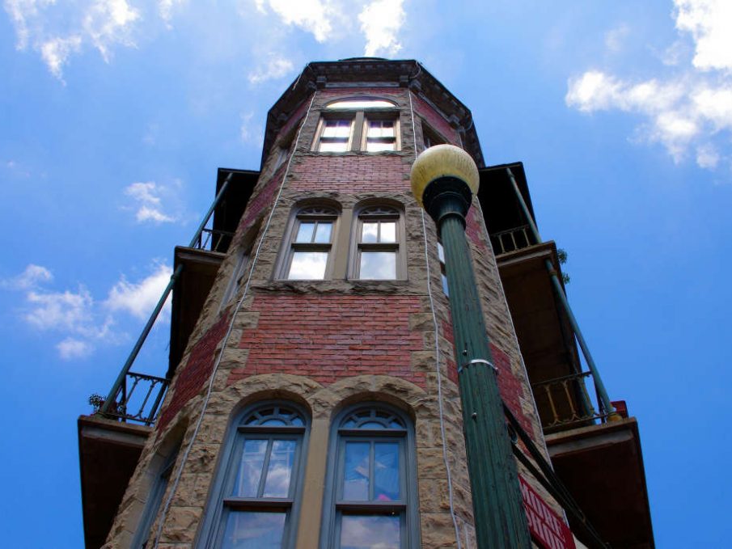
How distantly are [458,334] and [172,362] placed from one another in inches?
423

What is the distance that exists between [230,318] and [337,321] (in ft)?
4.51

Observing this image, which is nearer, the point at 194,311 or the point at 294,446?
the point at 294,446

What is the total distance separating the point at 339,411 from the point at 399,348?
1093 mm

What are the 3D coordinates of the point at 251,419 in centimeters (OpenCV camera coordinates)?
(-116, 147, 642)

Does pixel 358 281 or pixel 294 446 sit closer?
pixel 294 446

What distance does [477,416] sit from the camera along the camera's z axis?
287 cm

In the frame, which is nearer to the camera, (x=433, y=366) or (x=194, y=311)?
(x=433, y=366)

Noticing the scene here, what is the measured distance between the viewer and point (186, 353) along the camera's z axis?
8.75m

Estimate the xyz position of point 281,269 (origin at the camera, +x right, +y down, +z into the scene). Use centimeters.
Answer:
(-118, -7, 892)

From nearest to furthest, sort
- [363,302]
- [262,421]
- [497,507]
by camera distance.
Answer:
1. [497,507]
2. [262,421]
3. [363,302]

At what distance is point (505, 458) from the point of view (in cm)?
272

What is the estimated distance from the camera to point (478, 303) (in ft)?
11.4

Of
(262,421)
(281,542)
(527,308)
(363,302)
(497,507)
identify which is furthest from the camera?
(527,308)

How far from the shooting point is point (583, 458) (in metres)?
8.11

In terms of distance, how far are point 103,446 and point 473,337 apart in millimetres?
6733

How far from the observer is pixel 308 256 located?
929 cm

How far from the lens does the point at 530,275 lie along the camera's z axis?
12.2m

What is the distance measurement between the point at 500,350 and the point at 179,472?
174 inches

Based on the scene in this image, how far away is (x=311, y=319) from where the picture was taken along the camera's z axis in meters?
7.61

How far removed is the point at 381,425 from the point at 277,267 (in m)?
3.41

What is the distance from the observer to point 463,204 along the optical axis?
13.2ft

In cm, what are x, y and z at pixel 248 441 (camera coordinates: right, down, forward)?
(-115, 163, 619)
